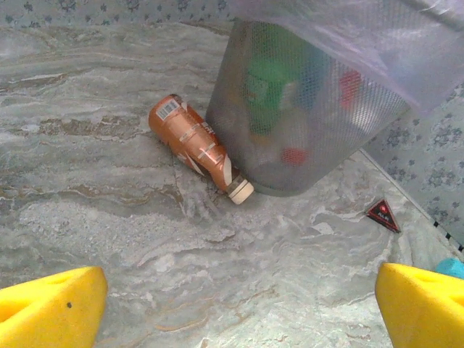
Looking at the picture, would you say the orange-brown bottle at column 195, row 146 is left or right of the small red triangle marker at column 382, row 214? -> Left.
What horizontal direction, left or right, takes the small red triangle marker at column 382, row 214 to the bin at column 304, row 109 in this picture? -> Left.
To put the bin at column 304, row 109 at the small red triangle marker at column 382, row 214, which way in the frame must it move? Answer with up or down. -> Down.
